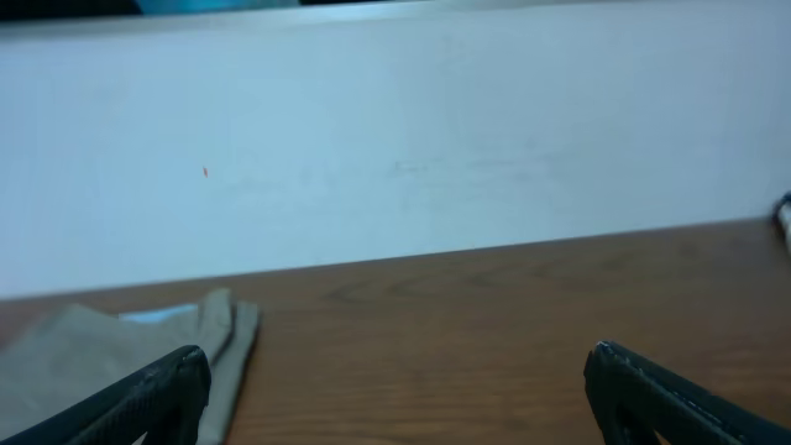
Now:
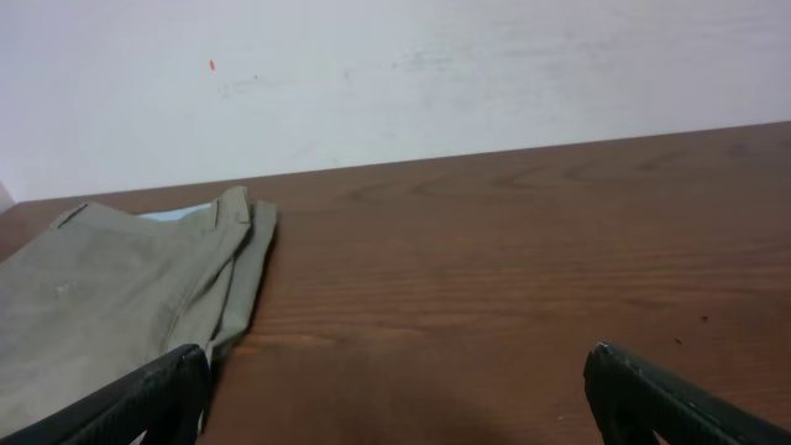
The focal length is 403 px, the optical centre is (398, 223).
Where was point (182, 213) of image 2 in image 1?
[164, 314]
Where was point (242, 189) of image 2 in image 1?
[226, 292]
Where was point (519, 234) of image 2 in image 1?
[493, 335]
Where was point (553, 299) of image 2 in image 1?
[526, 405]
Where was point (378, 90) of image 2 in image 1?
[360, 195]
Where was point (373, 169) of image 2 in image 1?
[355, 267]
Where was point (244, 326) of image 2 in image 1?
[218, 439]
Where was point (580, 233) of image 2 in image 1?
[550, 334]
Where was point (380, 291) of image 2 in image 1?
[357, 397]
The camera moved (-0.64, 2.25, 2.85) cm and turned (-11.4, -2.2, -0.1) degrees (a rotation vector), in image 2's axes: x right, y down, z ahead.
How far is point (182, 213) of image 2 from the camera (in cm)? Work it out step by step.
Same point in image 1: (164, 314)
Lens distortion: small
Without the rotation = (164, 314) rotated by (11.4, 2.2, 0.1) degrees = (189, 231)
Shift in y = 231 - 213 = 18 px
Pixels from centre = 231 - 223 = 8 px
Depth = (focal length × move down - pixels from centre × move ahead) / shift = (403 × 2.25 - 8 × 2.85) / 18 = (906.75 - 22.8) / 18 = 883.95 / 18 = 49.1 cm
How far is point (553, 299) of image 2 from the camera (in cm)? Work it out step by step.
Same point in image 1: (526, 405)
Lens distortion: small
Without the rotation = (526, 405) rotated by (11.4, 2.2, 0.1) degrees = (534, 317)
Shift in x = 534 - 553 = -19 px
Pixels from centre = 534 - 398 = 136 px
Depth = (focal length × move right - pixels from centre × move ahead) / shift = (403 × (-0.64) - 136 × 2.85) / (-19) = (-257.92 - 387.6) / (-19) = -645.52 / (-19) = 34.0 cm
